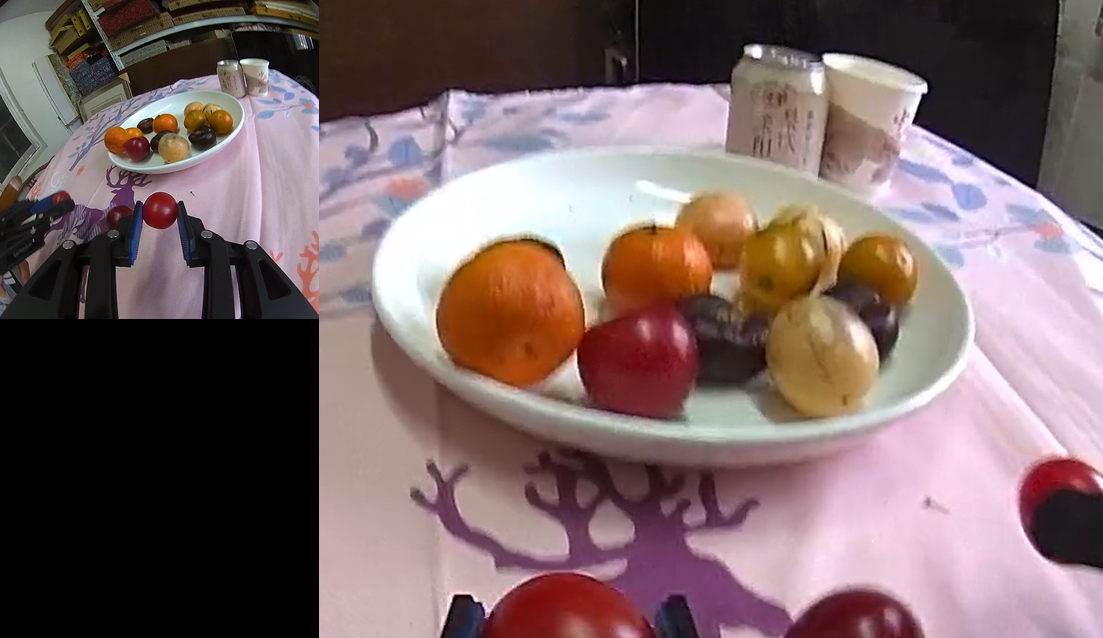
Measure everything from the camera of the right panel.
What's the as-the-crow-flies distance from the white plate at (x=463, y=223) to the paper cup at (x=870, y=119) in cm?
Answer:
27.4
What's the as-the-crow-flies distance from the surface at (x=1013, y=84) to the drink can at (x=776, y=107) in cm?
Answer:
122.5
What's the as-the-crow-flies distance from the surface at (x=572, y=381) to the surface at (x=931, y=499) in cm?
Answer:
13.9
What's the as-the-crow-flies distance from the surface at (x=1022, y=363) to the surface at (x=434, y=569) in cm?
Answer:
27.9
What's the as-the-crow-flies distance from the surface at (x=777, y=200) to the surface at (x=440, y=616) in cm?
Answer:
29.6
